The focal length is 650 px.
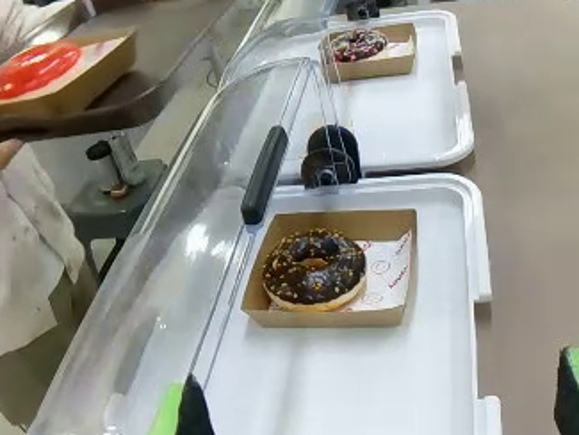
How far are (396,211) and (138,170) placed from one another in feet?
4.091

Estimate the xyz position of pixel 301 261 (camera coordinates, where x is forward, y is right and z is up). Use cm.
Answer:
(57.6, 1.1, -3.9)

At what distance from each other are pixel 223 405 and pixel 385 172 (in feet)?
1.022

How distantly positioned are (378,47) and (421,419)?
61.3 cm

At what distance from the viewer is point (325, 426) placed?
18.30 inches

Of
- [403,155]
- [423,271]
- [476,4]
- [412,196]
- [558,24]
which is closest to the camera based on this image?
[423,271]

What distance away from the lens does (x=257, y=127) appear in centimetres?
48.0

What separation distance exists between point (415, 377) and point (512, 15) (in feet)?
2.432

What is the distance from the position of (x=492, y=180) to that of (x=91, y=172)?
134.4cm

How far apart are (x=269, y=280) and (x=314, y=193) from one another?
0.129 meters

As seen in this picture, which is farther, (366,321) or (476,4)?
(476,4)

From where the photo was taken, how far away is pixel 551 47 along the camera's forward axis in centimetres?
88.0

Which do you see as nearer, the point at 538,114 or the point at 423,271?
the point at 423,271

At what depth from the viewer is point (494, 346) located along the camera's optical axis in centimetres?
49.4

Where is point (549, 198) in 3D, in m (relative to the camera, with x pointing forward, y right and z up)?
(0.619, 0.263, 0.018)

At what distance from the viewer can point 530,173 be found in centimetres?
65.6

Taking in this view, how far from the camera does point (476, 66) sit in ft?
2.857

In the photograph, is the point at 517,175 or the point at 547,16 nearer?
the point at 517,175

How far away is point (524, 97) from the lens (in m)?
0.781

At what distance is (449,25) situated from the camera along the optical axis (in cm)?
94.5

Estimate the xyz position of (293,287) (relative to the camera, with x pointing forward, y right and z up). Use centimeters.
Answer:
(55.6, 0.3, -6.1)

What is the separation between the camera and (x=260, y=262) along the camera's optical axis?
0.583 metres

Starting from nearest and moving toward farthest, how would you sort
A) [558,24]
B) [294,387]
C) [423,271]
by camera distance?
[294,387] → [423,271] → [558,24]
